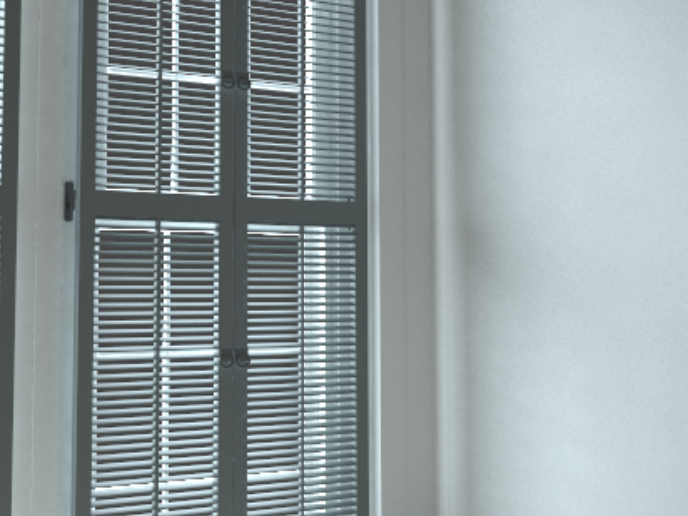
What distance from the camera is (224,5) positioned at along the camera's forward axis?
358 centimetres

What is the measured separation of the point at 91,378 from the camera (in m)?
3.33

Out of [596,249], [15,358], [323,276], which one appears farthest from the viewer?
[323,276]

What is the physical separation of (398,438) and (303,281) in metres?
0.53

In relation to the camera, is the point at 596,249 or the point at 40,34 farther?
the point at 596,249

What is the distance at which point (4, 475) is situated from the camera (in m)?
3.19

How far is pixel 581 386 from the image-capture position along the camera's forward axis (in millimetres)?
3641

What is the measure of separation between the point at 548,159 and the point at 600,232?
24 centimetres

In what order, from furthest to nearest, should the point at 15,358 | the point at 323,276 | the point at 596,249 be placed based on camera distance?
the point at 323,276, the point at 596,249, the point at 15,358

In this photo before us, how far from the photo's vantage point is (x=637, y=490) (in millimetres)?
3520

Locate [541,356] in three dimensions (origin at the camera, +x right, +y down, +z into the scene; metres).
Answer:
(0.48, 0.24, 3.74)

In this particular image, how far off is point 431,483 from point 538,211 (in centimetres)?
81

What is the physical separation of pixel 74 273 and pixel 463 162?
1.13 m

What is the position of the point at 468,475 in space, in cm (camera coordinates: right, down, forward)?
(32, 56, 393)

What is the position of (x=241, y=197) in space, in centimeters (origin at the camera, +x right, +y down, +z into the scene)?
(-25, -15, 361)

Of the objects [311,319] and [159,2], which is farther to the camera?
[311,319]

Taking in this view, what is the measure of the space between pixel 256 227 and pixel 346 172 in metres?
0.28

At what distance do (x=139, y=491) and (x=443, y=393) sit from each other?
95 cm

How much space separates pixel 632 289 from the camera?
11.6 feet

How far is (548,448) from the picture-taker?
147 inches

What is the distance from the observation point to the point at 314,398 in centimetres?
388

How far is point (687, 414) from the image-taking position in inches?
134

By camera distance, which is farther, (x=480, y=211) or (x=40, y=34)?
(x=480, y=211)
